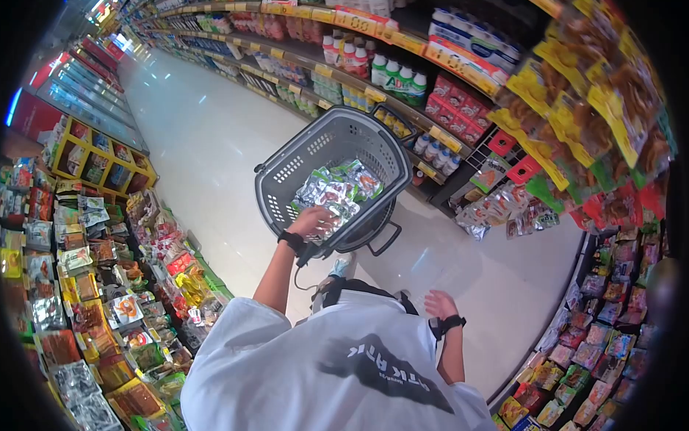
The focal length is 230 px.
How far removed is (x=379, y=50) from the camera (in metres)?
0.584

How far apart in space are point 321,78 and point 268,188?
1.934 ft

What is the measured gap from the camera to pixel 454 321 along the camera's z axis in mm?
491

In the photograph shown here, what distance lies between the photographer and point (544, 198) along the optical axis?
19.14 inches

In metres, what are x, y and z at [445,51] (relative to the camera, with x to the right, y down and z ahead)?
(0.234, -0.371, 0.374)

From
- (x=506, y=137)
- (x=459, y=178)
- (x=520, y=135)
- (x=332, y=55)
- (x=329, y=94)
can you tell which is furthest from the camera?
(x=329, y=94)

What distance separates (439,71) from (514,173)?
1.169ft

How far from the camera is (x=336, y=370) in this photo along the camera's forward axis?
0.223 m

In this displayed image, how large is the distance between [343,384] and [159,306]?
1.470 meters

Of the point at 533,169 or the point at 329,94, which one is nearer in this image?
the point at 533,169

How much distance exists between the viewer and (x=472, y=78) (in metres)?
0.378

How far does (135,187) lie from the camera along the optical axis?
4.919 feet

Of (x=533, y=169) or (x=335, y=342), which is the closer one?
(x=335, y=342)

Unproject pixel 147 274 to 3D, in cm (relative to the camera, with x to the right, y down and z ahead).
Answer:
(-153.8, 47.1, 120.7)

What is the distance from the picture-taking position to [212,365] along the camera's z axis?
15.9cm

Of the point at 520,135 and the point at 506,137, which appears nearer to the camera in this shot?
the point at 520,135

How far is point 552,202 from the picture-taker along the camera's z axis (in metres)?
0.476

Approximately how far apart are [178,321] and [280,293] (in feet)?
4.470

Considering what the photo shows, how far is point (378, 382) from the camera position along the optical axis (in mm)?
223

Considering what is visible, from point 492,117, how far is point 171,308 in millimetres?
1987

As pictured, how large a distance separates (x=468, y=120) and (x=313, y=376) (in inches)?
28.20

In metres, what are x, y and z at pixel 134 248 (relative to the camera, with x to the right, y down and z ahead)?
(-1.791, 0.295, 1.272)

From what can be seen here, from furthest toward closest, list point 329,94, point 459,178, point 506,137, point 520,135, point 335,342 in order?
1. point 329,94
2. point 459,178
3. point 506,137
4. point 520,135
5. point 335,342
